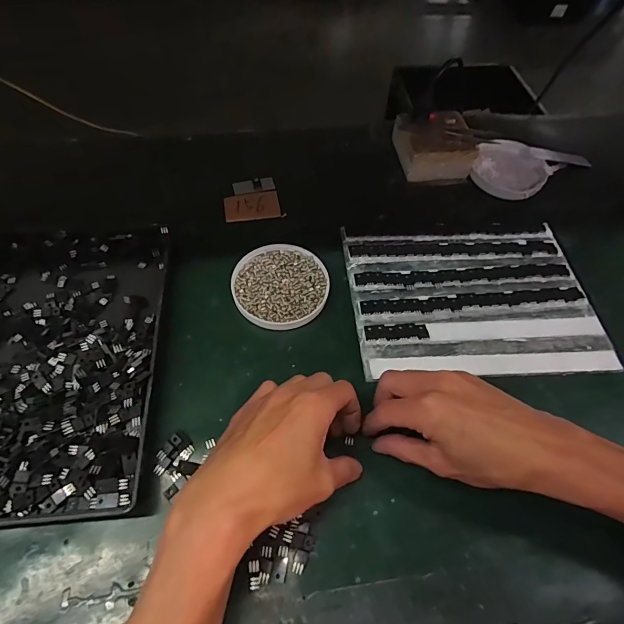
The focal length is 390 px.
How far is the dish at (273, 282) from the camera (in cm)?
40.8
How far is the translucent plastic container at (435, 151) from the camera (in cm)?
52.0
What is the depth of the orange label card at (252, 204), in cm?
48.0
